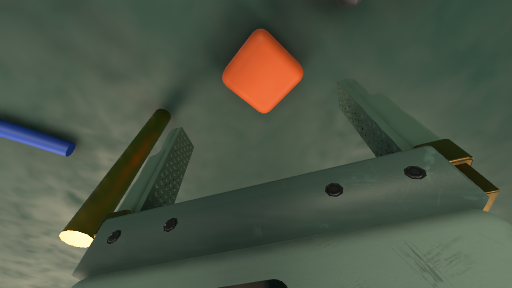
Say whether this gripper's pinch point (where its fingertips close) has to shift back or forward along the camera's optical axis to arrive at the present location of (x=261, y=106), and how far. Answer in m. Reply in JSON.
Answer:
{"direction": "forward", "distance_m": 0.030}

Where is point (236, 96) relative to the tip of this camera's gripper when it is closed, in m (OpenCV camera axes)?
(-0.021, -0.026, 0.050)

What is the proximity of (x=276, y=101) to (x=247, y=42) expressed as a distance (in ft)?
0.17

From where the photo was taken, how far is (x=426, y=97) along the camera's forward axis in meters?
0.21

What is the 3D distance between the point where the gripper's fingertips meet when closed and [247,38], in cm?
7.0

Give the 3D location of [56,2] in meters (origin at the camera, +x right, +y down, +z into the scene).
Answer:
(-0.147, -0.104, 0.155)

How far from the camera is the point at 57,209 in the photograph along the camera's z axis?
0.968 feet

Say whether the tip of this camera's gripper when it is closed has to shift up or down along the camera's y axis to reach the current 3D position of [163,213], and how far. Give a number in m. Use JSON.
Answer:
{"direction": "down", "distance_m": 0.043}

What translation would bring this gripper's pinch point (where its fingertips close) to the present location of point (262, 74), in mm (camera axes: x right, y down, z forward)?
(3, -35, 13)

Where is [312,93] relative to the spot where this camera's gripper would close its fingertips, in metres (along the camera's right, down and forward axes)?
(0.052, -0.029, 0.050)

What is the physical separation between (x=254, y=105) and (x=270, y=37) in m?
0.05

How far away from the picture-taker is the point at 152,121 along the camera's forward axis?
0.615 ft

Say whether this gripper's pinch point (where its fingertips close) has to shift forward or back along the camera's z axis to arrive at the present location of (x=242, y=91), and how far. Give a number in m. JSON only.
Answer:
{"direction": "forward", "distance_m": 0.021}

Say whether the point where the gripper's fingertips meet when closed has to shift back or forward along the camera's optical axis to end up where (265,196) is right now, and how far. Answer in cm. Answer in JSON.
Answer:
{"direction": "back", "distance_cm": 8.8}

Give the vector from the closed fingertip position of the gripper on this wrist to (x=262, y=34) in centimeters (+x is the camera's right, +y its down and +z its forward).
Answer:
(0.3, -5.9, 0.0)

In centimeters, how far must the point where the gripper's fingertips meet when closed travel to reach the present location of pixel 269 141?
8.5

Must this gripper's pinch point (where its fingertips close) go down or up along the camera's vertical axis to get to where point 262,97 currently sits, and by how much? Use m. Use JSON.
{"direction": "up", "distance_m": 0.019}

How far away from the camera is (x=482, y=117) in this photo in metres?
0.22

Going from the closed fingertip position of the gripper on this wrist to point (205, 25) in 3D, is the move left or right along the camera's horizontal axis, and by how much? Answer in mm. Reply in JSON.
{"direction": "left", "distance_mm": 42}

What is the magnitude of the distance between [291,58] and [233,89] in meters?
0.05
